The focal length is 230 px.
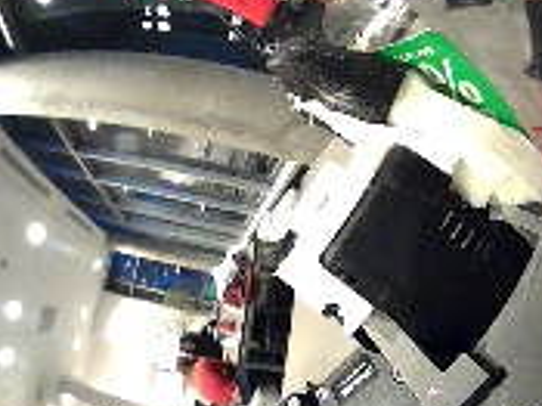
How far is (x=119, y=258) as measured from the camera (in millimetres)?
6194

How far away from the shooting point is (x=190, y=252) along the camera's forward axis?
5900 mm

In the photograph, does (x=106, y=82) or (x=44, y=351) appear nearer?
(x=106, y=82)

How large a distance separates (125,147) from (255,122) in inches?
103.58

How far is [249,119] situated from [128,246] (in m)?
5.629

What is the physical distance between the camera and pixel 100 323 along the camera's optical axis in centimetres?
497.1

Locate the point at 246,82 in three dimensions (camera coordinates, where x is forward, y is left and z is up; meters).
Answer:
(1.514, 0.154, 0.831)

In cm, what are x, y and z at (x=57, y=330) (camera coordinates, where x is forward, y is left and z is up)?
(357.1, 488.6, -289.7)

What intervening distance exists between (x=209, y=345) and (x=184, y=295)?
3.980m

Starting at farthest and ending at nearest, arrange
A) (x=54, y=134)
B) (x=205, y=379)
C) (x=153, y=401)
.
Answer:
(x=153, y=401)
(x=54, y=134)
(x=205, y=379)

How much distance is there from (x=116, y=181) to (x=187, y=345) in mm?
3134

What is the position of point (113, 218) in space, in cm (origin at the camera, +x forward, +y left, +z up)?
(499.5, 386.2, -33.3)

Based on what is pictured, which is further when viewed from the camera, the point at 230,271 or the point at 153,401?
the point at 153,401

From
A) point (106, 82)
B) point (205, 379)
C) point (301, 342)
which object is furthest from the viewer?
point (205, 379)

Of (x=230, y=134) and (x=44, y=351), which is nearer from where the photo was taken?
(x=230, y=134)

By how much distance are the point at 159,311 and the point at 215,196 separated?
4091mm

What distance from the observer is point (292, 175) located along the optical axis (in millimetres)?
2711

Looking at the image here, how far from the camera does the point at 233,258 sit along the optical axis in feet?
6.158

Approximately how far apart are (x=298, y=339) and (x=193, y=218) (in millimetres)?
4740

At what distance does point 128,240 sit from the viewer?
5550 millimetres

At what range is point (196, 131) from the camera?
1641 mm

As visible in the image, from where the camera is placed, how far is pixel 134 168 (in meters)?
3.682

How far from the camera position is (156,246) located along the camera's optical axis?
570.1 centimetres
